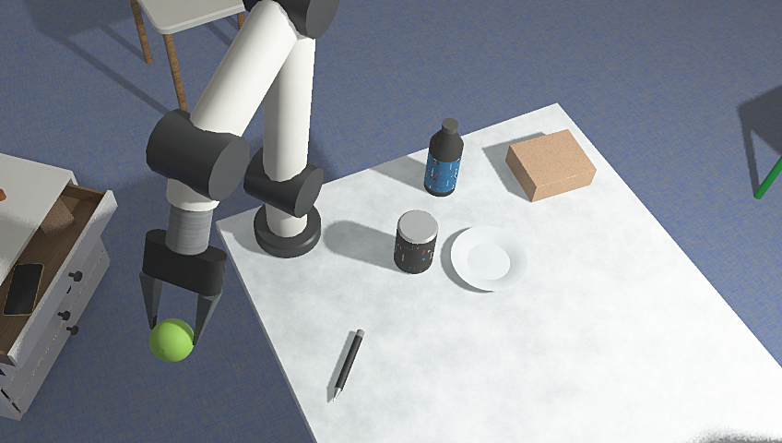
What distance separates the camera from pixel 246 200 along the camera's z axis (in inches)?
100.63

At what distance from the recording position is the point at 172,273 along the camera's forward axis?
1.151m

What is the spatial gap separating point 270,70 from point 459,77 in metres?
1.968

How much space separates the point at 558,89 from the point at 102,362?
188.0cm

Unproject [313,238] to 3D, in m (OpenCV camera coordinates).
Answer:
(-0.144, 0.032, 1.445)

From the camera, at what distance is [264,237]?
1435mm

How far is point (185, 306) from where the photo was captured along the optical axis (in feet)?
7.581

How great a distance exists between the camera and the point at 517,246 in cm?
148.2

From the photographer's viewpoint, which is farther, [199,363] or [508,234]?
[199,363]

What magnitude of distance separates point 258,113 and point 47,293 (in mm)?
1157

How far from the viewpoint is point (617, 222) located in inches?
60.99

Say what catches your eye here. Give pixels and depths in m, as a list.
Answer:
- bottle (444, 160): 1.468 m
- marker (349, 363): 1.319 m

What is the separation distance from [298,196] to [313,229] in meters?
0.156

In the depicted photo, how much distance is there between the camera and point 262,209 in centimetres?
147.2

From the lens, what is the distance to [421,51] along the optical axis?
3.037m

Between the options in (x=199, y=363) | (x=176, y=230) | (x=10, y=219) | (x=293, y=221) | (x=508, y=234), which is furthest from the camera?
(x=199, y=363)

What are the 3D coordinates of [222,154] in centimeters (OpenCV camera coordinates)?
(-22.5, -8.9, 103.3)

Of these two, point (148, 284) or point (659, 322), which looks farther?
point (659, 322)
